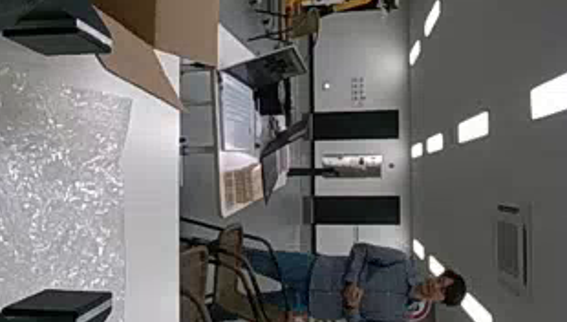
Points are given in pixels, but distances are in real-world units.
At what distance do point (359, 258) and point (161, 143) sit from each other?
2.36m

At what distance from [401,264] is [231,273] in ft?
4.21

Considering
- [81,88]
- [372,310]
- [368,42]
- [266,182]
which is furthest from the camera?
[368,42]

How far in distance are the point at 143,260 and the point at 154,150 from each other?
15.7cm

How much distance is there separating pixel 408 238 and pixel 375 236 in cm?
77.8

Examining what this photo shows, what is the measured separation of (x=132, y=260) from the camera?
1.707 feet

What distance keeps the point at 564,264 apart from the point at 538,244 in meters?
0.40

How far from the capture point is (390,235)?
30.811 ft

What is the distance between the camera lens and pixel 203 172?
2.96m

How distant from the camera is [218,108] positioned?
3.876 ft

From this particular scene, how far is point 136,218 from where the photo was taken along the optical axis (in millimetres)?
533

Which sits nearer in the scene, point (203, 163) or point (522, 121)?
point (203, 163)

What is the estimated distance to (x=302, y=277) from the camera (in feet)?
9.49

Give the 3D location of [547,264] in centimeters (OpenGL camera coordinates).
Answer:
(219.4, -85.9, -321.3)

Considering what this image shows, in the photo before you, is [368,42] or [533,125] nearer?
[533,125]

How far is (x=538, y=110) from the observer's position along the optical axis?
3.36 metres

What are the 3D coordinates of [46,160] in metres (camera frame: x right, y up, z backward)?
(-0.200, 0.001, -0.338)

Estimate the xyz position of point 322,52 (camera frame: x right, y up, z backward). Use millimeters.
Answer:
(919, 2535, -9307)

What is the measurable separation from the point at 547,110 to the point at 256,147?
9.212 ft

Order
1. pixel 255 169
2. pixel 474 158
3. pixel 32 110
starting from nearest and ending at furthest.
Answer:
pixel 32 110 < pixel 255 169 < pixel 474 158

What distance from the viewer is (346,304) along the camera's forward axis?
8.578 feet

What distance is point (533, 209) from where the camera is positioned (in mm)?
3467

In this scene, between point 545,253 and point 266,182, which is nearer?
point 266,182
